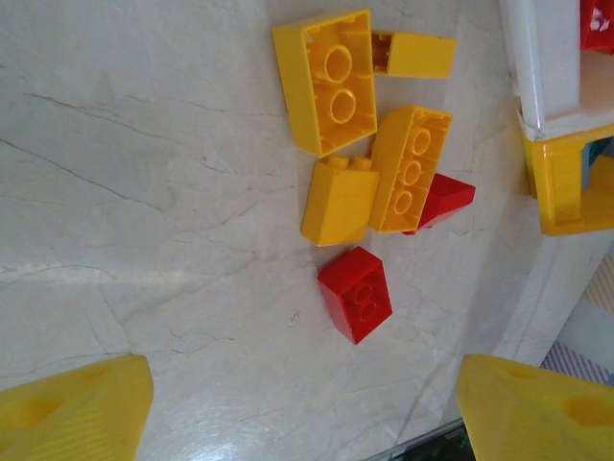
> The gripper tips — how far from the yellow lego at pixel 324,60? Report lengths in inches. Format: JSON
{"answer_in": 4.2}
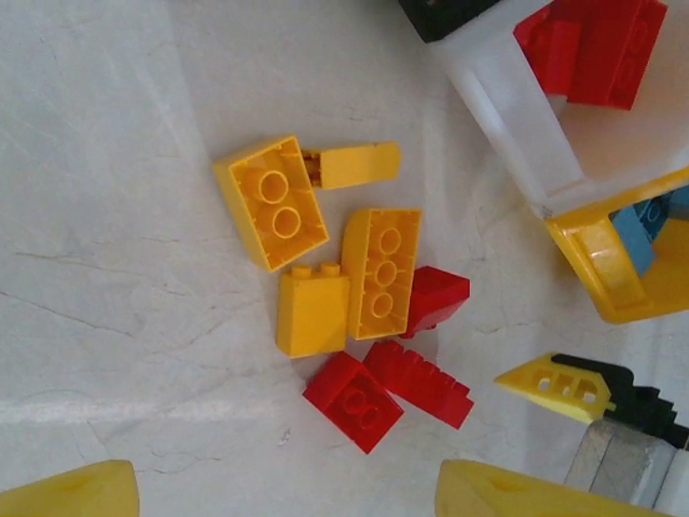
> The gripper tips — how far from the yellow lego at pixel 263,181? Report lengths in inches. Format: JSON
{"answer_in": 5.3}
